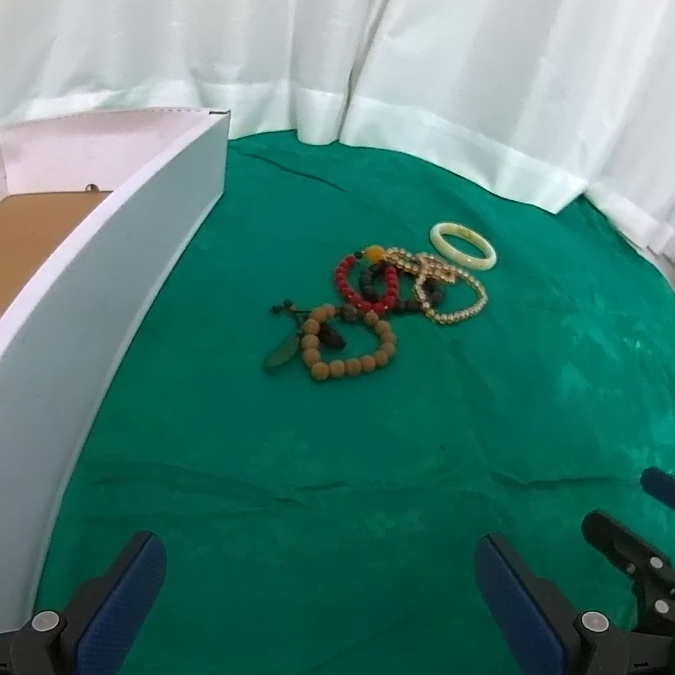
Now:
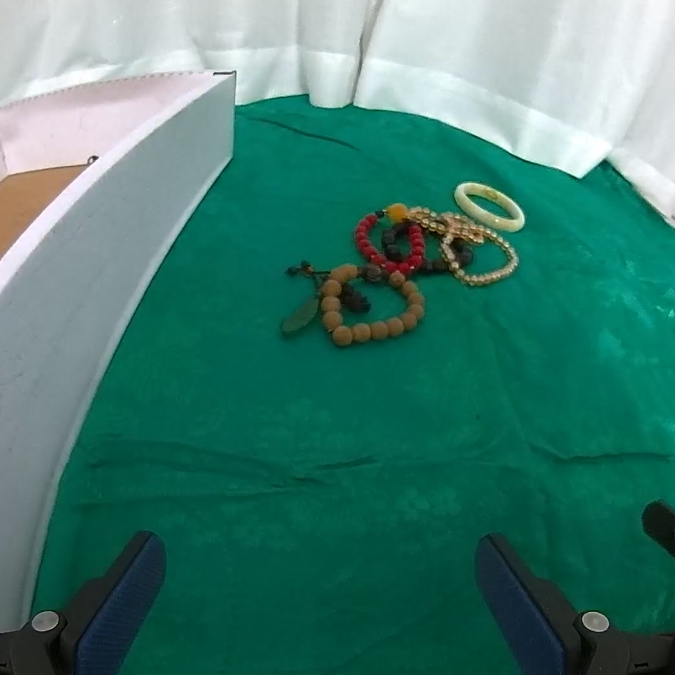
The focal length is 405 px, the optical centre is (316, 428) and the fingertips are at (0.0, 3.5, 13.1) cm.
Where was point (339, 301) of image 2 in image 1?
[318, 339]
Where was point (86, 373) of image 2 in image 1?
[89, 397]
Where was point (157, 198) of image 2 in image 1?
[156, 237]
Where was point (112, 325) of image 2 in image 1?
[112, 354]
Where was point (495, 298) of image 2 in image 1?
[463, 336]
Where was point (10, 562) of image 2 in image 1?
[15, 568]
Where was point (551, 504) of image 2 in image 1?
[510, 527]
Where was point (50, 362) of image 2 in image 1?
[61, 384]
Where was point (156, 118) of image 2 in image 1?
[159, 161]
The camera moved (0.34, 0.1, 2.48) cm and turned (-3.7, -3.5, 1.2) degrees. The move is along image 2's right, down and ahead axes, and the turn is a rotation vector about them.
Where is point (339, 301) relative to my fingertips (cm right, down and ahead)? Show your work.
Same point in image 1: (318, 339)
Lens distortion: too large to triangulate
Estimated depth ≈ 25.3 cm
Right of the camera ≈ 1.5 cm
Down from the camera ≈ -8.3 cm
From the fingertips = (right, down, depth) − fingertips = (1.5, -8.3, 25.3) − (0.0, 3.5, 13.1) = (1.5, -11.8, 12.2) cm
Between the fingers? no
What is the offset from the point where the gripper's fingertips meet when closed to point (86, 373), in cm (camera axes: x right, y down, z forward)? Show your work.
Same point in image 1: (89, 397)
Lens distortion: large, but it mostly cancels out here
With the camera's turn undone = (89, 397) rotated by (3.7, 3.5, -1.2) degrees = (118, 376)
Shift in x = 118 − 86 = 32 px
Pixels from centre = 118 − 316 = -198 px
Depth = (focal length × move right − pixels from centre × move ahead) ÷ shift = (405 × 0.34 − (-198) × 2.48) ÷ 32 = (137.7 − (-491.04)) ÷ 32 = 628.74 ÷ 32 = 19.6 cm
Right of the camera ≈ -12.6 cm
Down from the camera ≈ -3.0 cm
From the fingertips = (right, down, depth) − fingertips = (-12.6, -3.0, 19.6) − (0.0, 3.5, 13.1) = (-12.6, -6.5, 6.5) cm
Between the fingers? no
